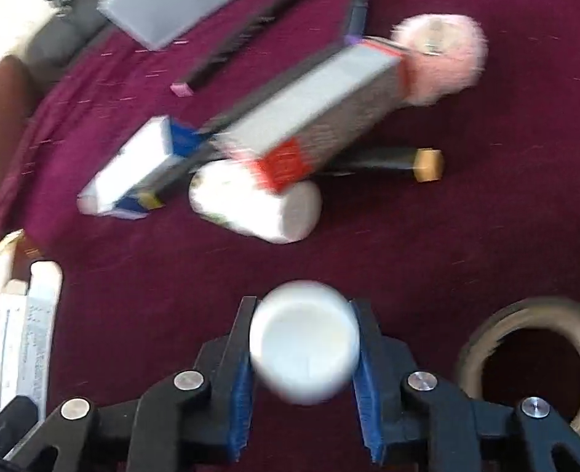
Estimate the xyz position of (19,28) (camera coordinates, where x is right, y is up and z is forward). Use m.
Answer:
(-1.348, 0.990, 1.311)

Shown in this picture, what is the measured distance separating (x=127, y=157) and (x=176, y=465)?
0.23 metres

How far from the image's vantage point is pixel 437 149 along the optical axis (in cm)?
17.0

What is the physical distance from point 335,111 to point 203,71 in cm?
20.1

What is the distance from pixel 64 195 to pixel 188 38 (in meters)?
0.23

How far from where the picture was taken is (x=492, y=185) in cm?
14.9

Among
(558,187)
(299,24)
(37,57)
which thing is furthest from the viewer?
(37,57)

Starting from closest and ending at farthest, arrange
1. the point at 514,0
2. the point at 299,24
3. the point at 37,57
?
the point at 514,0
the point at 299,24
the point at 37,57

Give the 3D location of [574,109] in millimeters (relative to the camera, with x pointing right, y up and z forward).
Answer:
(136, 59, 137)

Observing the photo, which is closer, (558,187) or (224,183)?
(558,187)

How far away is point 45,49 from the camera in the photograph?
4.172 ft

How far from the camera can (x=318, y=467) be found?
13.7 cm

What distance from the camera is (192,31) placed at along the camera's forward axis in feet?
1.27

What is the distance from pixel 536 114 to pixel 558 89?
2.2 centimetres

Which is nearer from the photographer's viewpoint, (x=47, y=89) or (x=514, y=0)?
(x=514, y=0)

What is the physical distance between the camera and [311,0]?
0.954 ft

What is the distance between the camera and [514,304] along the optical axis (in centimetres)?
11.5

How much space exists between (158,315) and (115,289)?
0.06 meters

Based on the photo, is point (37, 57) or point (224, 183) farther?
point (37, 57)

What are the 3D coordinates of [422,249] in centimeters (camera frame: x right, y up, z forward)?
(5.6, -0.6, 15.5)

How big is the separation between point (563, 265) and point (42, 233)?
0.48m

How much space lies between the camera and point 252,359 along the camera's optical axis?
9.4 cm

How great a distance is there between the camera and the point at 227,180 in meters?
0.19
